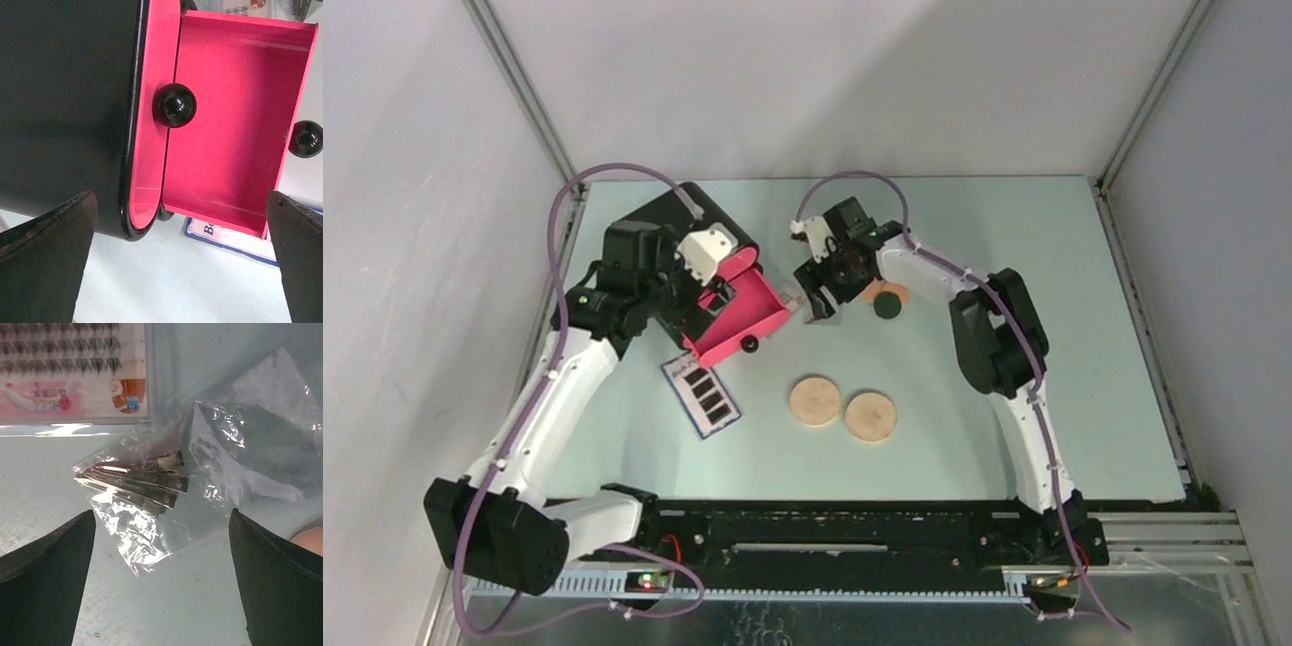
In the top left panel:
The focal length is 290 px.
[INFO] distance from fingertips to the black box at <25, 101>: 13.4 centimeters
